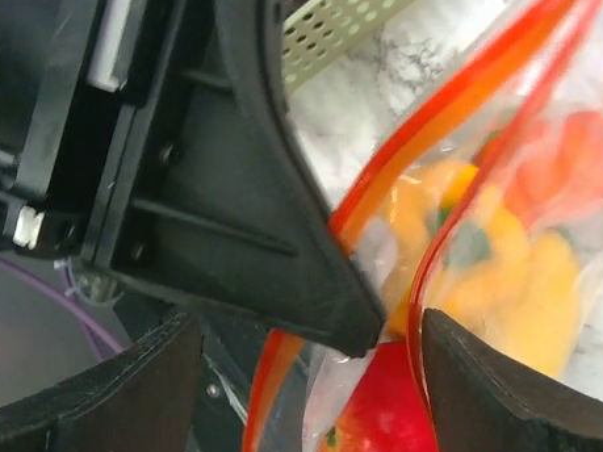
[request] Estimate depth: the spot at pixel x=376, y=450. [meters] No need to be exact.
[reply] 0.19 m
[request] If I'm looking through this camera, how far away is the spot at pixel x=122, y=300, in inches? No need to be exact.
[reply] 20 in
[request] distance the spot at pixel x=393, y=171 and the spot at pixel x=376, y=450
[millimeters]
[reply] 111 mm
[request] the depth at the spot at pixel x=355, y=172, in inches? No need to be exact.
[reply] 16 in
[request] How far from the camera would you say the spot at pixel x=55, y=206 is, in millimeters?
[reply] 140 mm
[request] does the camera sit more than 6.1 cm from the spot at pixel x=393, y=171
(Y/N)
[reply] Y
